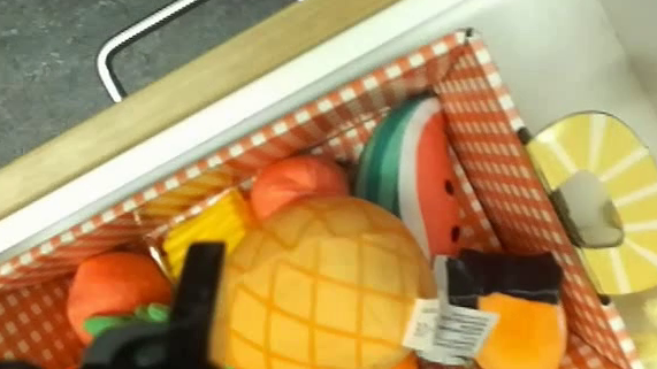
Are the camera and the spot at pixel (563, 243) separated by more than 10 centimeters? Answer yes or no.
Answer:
yes
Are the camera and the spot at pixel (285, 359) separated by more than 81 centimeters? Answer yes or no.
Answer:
no
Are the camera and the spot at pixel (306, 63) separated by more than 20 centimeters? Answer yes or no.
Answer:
yes
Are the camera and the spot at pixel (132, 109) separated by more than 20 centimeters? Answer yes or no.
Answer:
yes
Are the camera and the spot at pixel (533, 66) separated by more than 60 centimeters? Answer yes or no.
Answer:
no
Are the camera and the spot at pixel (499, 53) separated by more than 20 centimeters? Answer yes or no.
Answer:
yes
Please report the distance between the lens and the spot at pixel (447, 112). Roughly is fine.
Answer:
Estimated at 42 centimeters.
